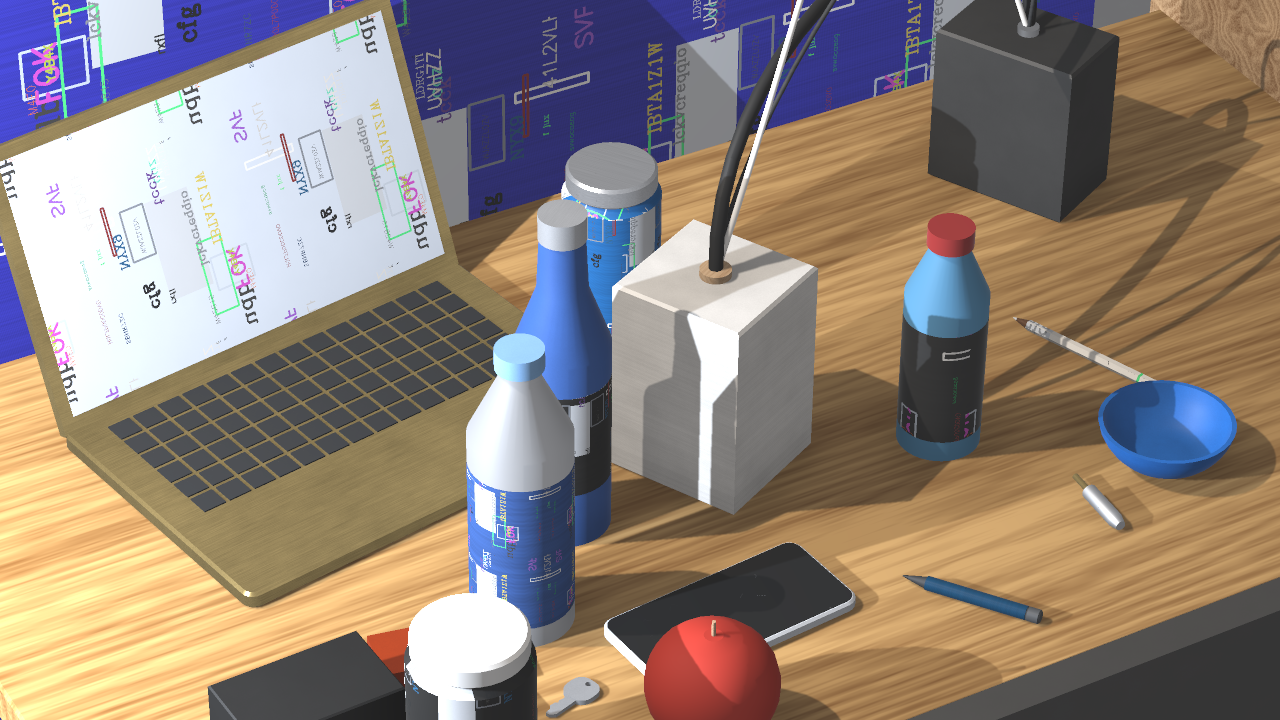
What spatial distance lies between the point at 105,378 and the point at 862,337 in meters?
0.50

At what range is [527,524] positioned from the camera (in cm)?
233.2

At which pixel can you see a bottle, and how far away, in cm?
(523, 492), 231.8 cm

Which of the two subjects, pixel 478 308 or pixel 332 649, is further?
pixel 478 308

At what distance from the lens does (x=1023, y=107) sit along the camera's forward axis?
8.940 ft

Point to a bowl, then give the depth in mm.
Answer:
(1166, 428), 2561 mm

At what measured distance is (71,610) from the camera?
7.918 feet

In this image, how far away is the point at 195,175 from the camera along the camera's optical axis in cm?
256.6

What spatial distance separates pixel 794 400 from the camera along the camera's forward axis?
2508 mm

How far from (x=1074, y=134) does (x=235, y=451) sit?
63.0 centimetres

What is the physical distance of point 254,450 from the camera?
2522 millimetres

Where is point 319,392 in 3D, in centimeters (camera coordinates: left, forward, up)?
(20.8, 257.3, -2.1)

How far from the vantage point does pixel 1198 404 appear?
255.6 centimetres

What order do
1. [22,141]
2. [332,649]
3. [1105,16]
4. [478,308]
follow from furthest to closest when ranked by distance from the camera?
[1105,16] > [478,308] > [22,141] > [332,649]

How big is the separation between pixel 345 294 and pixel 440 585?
0.943 feet

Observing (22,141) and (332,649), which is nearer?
(332,649)

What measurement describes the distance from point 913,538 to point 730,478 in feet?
0.40

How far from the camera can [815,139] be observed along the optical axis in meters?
2.84

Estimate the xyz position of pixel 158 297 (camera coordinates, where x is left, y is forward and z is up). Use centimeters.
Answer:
(31.2, 256.2, 4.0)
